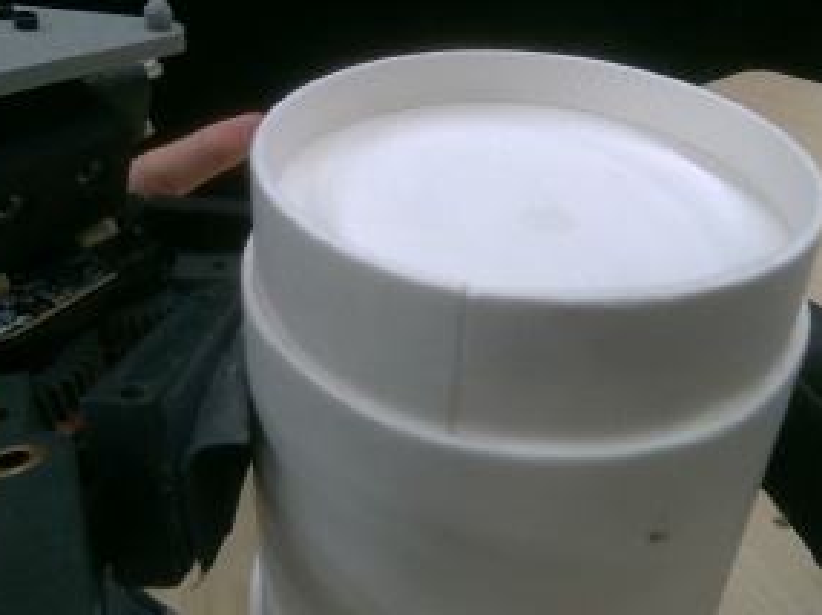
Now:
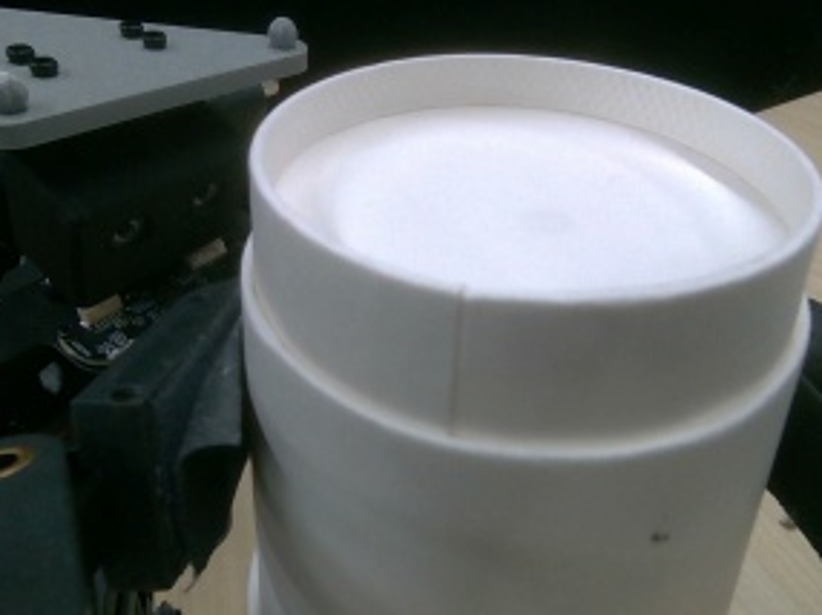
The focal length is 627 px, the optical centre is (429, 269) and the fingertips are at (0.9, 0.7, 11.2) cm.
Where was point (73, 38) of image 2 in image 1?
out of view
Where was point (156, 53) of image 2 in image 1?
[28, 32]
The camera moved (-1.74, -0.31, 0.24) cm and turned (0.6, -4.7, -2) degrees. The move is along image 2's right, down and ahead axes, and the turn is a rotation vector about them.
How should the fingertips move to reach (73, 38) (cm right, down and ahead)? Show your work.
In image 1: out of view, so can't triangulate
Depth by eye ≈ 13.1 cm
Right of the camera = (x − centre x) × depth / focal length = (73 − 429) × 13.1 / 627 = -7.4 cm
Down from the camera = (y − centre y) × depth / focal length = (38 − 269) × 13.1 / 627 = -4.8 cm
From the fingertips = (right, down, depth) − fingertips = (-7.4, -4.8, 13.1) − (0.9, 0.7, 11.2) = (-8.3, -5.5, 1.9) cm
Between the fingers? no
